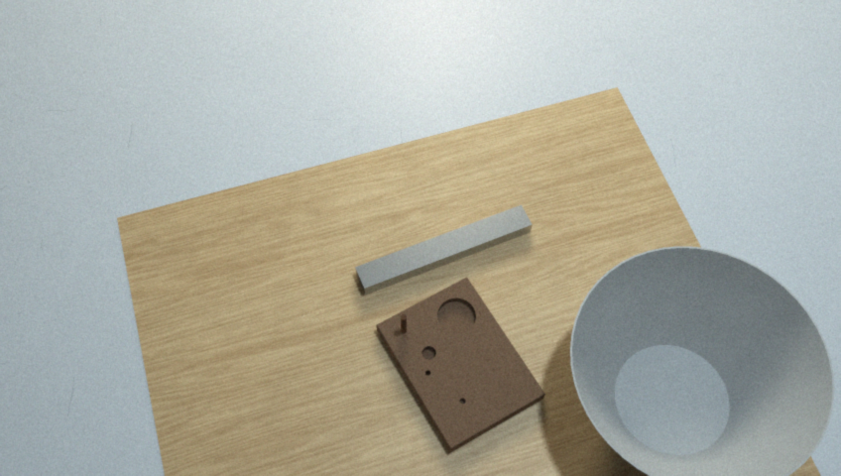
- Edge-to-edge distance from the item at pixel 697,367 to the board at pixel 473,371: 4 centimeters
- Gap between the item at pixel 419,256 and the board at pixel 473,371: 2 centimeters
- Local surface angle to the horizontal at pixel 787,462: 64 degrees
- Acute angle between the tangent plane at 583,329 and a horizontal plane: 63 degrees
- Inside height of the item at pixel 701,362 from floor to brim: 8 centimeters
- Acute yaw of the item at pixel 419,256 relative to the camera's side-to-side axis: 23 degrees
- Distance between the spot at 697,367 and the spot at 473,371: 17 centimeters
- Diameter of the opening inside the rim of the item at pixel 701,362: 17 centimeters
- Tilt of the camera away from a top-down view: 28 degrees
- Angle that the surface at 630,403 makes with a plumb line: 90 degrees
